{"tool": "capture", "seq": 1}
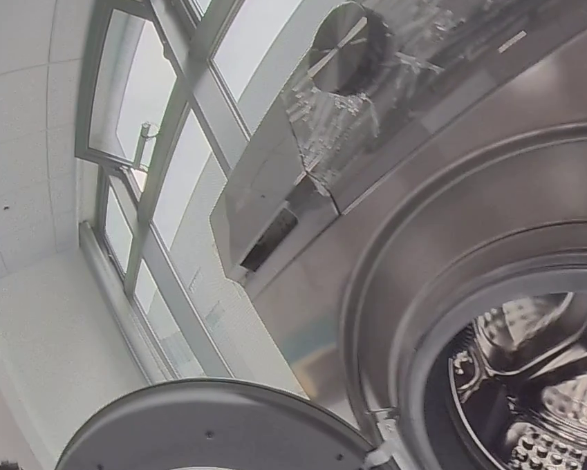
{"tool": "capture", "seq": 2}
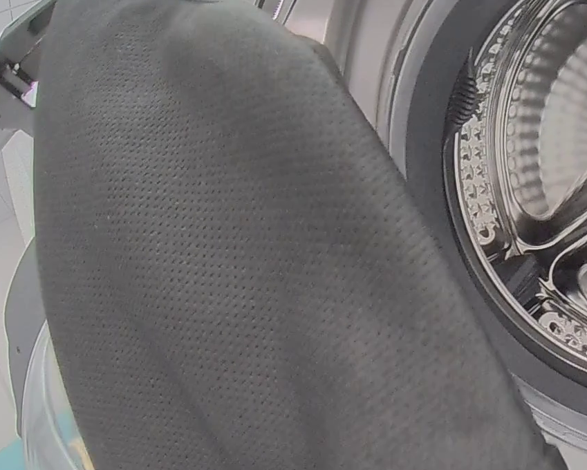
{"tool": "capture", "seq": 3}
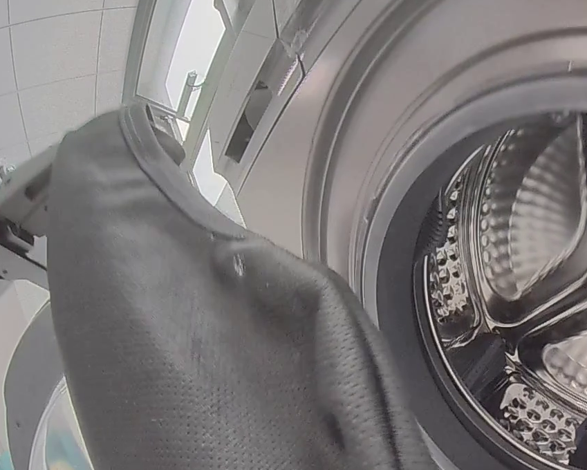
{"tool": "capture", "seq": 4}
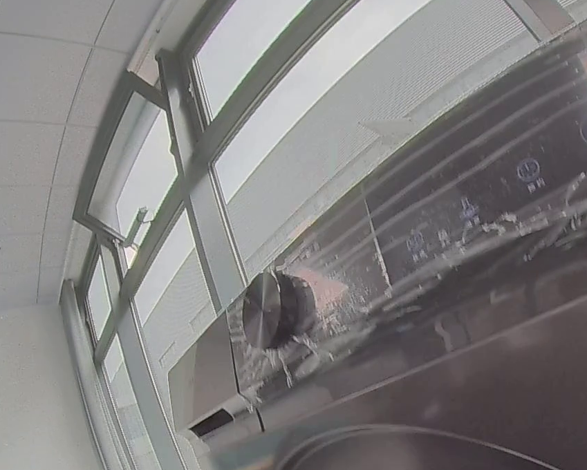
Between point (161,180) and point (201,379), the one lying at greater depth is point (161,180).
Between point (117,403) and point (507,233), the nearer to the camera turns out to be point (507,233).
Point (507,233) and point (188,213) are 1.74 meters apart.
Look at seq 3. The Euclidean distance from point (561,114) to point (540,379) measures 0.47 meters.
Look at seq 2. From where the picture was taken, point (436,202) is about 0.28 meters away.
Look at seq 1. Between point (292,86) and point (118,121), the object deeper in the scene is point (118,121).
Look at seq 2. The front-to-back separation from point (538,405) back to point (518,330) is 0.06 meters.
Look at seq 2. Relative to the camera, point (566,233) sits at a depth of 0.40 meters.
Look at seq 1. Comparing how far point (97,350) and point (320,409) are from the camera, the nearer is point (320,409).
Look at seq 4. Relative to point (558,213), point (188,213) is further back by 1.66 meters.
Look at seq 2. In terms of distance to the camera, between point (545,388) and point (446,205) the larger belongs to point (446,205).
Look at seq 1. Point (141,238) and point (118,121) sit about 0.92 meters from each other.
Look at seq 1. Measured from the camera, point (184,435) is 0.31 meters away.
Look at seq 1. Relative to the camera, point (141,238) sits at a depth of 2.93 meters.
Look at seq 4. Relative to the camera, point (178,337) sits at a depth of 2.18 meters.
